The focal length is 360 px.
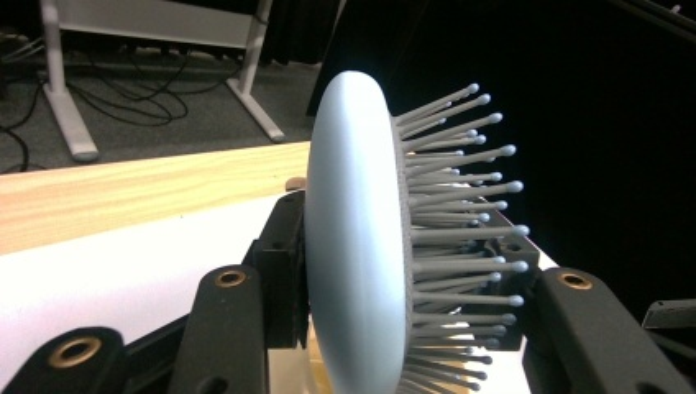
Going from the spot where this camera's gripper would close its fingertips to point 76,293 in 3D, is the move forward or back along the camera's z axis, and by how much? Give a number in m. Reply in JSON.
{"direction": "forward", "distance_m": 0.105}

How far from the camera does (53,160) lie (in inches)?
43.69

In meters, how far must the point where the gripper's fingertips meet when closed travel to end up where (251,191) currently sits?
0.282

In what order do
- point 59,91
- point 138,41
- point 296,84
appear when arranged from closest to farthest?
1. point 59,91
2. point 138,41
3. point 296,84

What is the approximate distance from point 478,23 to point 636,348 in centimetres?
131.6

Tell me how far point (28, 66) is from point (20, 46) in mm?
68

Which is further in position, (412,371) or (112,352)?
(412,371)

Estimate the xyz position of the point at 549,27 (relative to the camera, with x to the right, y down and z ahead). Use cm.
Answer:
(59.1, -50.0, 103.8)

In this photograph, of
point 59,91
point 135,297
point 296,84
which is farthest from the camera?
point 296,84

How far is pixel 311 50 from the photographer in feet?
7.247

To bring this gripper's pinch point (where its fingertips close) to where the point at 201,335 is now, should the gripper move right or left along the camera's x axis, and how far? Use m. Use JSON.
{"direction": "left", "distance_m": 0.033}

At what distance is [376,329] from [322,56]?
242.7 cm

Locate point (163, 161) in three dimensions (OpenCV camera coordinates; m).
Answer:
(-0.185, -0.036, 0.356)

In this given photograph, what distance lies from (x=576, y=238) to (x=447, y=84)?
2.187 feet

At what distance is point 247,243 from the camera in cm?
29.6

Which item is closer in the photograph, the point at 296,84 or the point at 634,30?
the point at 634,30

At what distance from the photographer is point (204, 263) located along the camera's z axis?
267 mm

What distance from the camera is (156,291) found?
0.781ft

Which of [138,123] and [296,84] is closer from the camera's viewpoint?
[138,123]

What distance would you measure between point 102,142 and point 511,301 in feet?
4.787

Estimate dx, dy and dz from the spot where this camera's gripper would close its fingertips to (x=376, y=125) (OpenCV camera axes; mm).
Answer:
(-3, -23, -36)

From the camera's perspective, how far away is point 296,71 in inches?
87.13

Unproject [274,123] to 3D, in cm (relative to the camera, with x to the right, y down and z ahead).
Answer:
(-33.9, -34.0, 165.3)

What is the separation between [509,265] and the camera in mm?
77

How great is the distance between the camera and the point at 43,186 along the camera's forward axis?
0.933 ft

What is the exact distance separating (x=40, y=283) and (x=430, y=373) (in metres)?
0.245

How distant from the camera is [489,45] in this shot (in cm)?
115.5
